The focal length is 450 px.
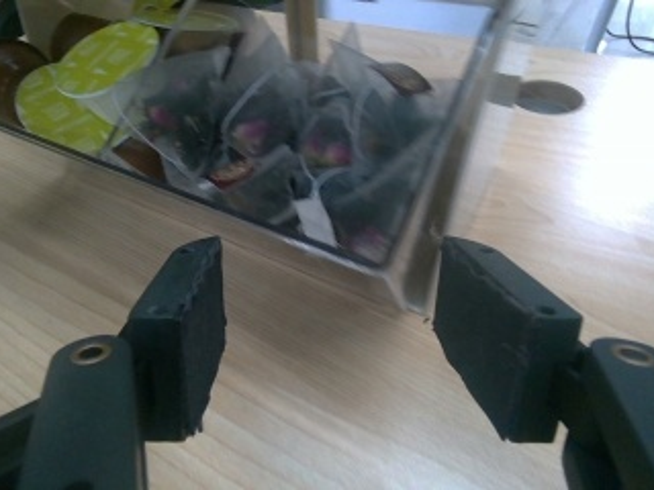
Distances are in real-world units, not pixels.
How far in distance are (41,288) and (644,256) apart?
12.31 inches

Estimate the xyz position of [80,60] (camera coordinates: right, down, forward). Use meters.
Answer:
(-0.118, -0.089, 0.203)

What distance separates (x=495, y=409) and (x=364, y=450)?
0.334 feet

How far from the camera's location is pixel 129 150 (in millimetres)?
184

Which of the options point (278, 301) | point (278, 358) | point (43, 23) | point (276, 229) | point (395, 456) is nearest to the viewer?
point (276, 229)

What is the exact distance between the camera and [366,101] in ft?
0.542

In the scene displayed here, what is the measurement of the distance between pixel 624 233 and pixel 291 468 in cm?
20.6

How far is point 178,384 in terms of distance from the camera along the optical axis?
0.234ft

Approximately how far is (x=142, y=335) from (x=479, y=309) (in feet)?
0.202

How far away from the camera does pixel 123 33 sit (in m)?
0.208

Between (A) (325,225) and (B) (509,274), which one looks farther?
(A) (325,225)

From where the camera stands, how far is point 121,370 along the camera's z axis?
6.1 centimetres

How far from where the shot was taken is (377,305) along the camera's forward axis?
216 mm

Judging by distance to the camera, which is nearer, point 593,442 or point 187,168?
point 593,442

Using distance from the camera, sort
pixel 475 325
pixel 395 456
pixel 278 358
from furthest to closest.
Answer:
pixel 278 358 > pixel 395 456 > pixel 475 325

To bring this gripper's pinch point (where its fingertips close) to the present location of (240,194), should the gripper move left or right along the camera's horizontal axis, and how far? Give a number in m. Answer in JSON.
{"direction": "left", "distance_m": 0.032}

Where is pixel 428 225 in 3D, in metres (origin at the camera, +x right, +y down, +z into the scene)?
(0.038, -0.007, 0.171)

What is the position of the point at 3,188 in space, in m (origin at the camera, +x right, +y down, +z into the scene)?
(-0.224, -0.039, 0.289)

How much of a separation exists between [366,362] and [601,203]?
0.550 feet

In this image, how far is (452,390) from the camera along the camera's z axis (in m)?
0.187

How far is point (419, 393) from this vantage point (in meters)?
0.186

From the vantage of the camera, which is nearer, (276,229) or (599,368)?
(599,368)

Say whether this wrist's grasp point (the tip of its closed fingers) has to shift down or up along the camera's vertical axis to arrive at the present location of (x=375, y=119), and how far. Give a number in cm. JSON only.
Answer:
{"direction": "up", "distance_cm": 5.2}

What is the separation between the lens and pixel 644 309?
0.692 ft

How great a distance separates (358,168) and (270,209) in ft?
0.113

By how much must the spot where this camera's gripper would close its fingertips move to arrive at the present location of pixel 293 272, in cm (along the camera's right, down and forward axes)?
(-1.8, 0.8, 11.8)

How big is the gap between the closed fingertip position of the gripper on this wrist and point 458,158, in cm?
7.4
